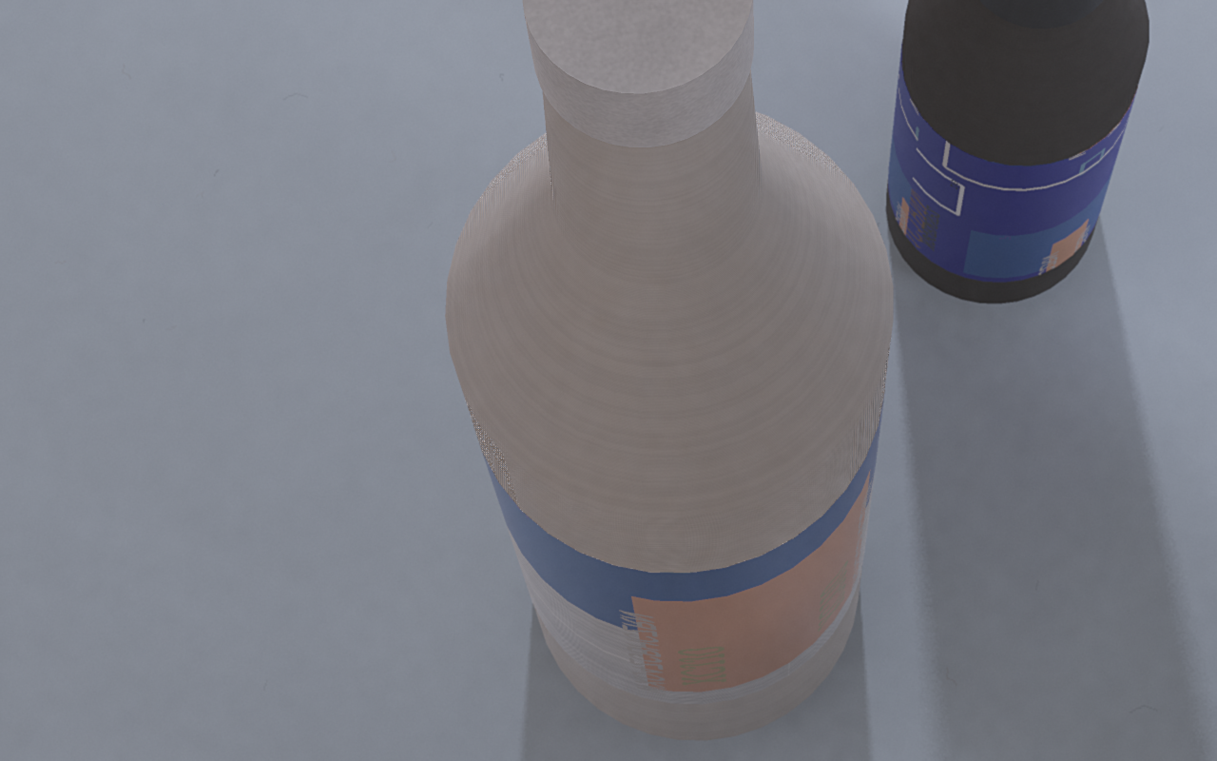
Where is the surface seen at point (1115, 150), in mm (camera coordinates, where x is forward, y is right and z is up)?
(596, 112, 51)

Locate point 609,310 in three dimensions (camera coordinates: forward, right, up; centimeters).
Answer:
(41.2, 0.0, 1.1)

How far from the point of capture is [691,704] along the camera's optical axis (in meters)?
0.585

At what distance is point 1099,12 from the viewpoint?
543mm

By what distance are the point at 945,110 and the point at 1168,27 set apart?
0.133 metres

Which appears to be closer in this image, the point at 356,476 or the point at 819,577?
the point at 819,577

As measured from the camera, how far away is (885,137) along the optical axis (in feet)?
2.192

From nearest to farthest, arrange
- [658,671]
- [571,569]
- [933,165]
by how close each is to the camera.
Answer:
[571,569] < [658,671] < [933,165]

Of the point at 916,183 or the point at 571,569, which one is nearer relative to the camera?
the point at 571,569

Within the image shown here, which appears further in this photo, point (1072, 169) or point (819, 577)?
point (1072, 169)

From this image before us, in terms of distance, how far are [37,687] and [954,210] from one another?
24.0 cm

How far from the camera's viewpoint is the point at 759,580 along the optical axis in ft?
1.629

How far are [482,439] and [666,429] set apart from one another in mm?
52

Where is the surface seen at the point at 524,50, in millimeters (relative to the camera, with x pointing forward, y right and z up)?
(681, -21, 83)

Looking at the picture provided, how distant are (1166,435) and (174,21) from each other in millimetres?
268

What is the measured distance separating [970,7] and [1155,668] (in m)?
0.169

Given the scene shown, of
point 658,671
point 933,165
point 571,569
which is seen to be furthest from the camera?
point 933,165

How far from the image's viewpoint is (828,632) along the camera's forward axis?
0.581 meters

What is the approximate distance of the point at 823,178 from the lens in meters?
0.443

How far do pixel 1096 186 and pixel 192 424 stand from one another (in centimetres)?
22.2

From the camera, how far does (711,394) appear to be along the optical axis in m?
0.425

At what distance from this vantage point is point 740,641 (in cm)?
53.6

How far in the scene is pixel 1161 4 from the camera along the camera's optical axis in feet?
2.217
